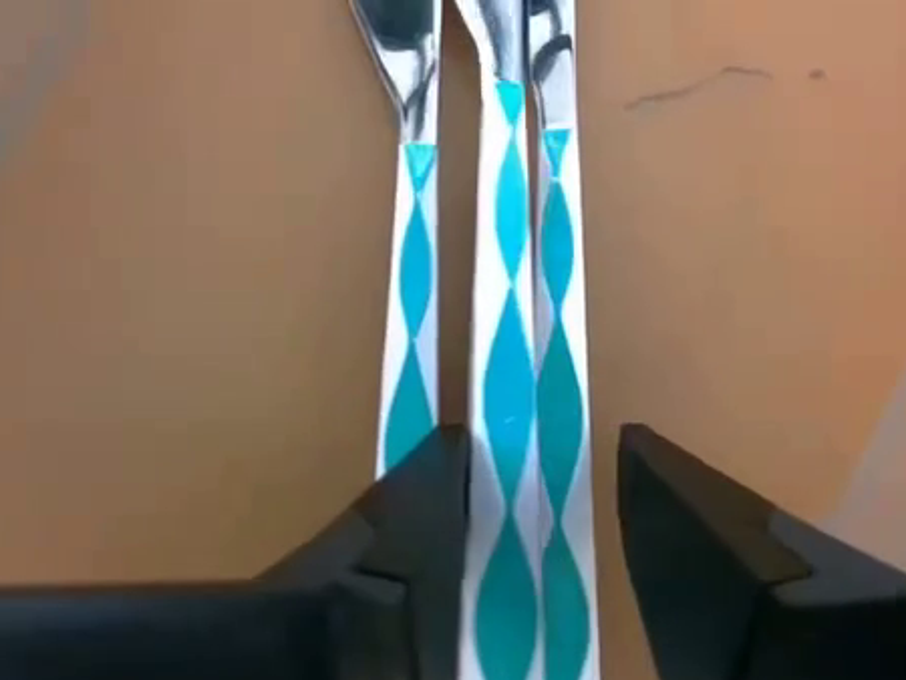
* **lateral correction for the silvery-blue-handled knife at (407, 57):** left
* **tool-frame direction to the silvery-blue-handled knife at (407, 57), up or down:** up
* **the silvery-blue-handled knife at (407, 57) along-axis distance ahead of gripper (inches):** 1.0
